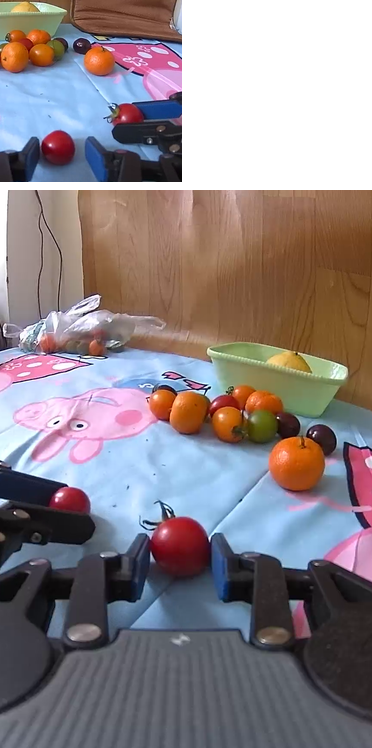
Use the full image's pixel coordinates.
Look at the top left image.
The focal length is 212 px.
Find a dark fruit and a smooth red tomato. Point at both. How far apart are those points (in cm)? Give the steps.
Dark fruit: pixel (81, 45), depth ≈ 32.9 cm
Smooth red tomato: pixel (58, 147), depth ≈ 14.6 cm
Gap across the image ≈ 11.7 cm
Depth gap = 32.9 − 14.6 = 18.3 cm
Straight-line distance = √(gap across the image² + depth gap²) = √(11.7² + 18.3²) = 21.7 cm
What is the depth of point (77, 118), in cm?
20.4
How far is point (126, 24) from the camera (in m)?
0.556
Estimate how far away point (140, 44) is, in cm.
43.4
